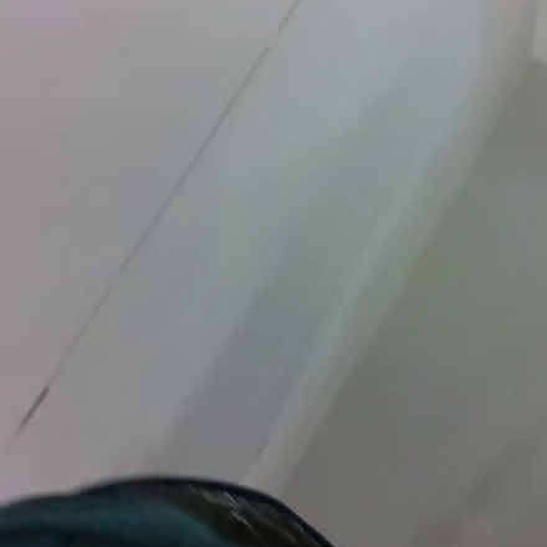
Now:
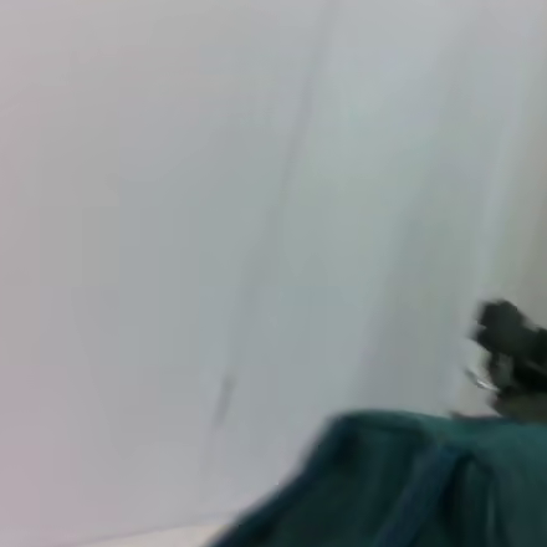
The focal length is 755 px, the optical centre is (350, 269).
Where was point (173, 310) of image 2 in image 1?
[6, 324]
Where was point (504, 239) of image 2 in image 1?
[365, 300]
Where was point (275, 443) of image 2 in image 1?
[80, 471]
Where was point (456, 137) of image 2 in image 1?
[348, 198]
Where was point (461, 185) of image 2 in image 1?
[340, 244]
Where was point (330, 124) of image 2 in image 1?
[228, 165]
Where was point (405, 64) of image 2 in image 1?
[318, 121]
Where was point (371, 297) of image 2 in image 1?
[222, 337]
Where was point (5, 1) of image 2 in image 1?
out of view
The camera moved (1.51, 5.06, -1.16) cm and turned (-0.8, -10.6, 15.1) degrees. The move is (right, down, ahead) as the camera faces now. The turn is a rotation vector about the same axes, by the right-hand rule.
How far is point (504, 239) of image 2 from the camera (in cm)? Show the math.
Same point in image 1: (365, 300)
Lens distortion: small
Without the rotation = (365, 300) rotated by (0.8, 10.6, -15.1) degrees = (512, 266)
Disparity in y = 266 - 239 = 27 px
Pixels from centre = 266 - 269 = -3 px
Depth = (focal length * move down - pixels from centre * move ahead) / disparity = (755 * 5.06 - (-3) * (-1.16)) / 27 = (3820.3 - 3.48) / 27 = 3816.82 / 27 = 141.4 cm
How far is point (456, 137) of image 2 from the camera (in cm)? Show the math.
Same point in image 1: (348, 198)
Lens distortion: small
Without the rotation = (348, 198) rotated by (0.8, 10.6, -15.1) degrees = (467, 171)
Disparity in y = 171 - 137 = 34 px
Pixels from centre = 171 - 269 = -98 px
Depth = (focal length * move down - pixels from centre * move ahead) / disparity = (755 * 5.06 - (-98) * (-1.16)) / 34 = (3820.3 - 113.68) / 34 = 3706.62 / 34 = 109.0 cm
